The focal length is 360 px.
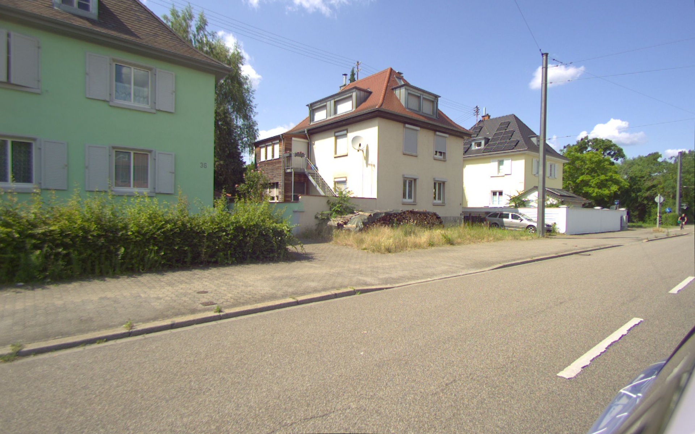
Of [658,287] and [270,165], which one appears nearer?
[658,287]

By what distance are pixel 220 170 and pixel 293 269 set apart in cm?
2075

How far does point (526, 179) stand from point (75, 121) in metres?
33.2

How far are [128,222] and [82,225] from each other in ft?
2.83

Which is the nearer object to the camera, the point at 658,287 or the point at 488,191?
the point at 658,287

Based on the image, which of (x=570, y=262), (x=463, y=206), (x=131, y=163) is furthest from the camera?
(x=463, y=206)

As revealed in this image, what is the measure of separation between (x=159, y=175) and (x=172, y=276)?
732 cm

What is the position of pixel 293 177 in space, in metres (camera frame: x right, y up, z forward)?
(-3.48, 2.39, 25.32)

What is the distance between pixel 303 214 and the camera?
17.7 meters

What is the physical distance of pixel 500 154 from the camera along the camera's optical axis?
34.9 meters

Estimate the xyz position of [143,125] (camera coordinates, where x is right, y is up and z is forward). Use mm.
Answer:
(-7245, 3063, 13089)

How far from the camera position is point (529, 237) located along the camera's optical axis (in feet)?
65.9

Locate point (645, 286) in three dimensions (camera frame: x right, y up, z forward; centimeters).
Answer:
(633, -148, 752)

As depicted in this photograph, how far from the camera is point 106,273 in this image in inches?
293

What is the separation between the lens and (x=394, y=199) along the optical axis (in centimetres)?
2187

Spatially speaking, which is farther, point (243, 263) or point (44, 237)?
point (243, 263)

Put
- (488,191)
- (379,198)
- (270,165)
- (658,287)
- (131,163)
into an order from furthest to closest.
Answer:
(488,191) → (270,165) → (379,198) → (131,163) → (658,287)

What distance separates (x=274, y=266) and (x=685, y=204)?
233 feet

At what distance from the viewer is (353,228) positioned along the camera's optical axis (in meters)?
14.9

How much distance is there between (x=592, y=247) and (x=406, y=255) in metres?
9.76

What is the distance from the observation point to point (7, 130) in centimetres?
1074

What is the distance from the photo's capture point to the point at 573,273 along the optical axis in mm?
9185

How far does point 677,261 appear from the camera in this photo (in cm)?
1163
